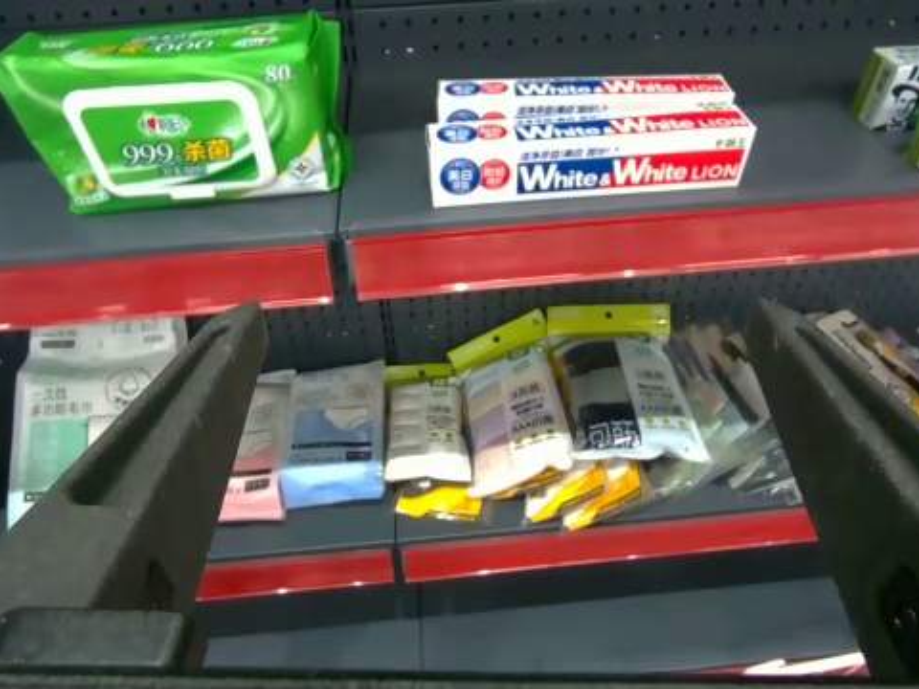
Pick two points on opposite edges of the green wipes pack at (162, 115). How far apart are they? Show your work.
Physical span ≈ 19.0 cm
Opposite edges: (22, 126), (333, 103)
Span in pixels = √((333 − 22)² + (126 − 103)²) = 312 px
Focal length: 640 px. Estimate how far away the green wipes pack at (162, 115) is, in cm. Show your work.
Distance = focal length × physical span ÷ span in pixels = 640 × 19.0 ÷ 312 = 39.0 cm
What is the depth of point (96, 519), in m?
0.077
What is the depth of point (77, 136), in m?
0.393
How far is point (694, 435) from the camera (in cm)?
68.1
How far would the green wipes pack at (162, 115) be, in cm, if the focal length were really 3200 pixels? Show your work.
Distance = focal length × physical span ÷ span in pixels = 3200 × 19.0 ÷ 312 = 194.9 cm
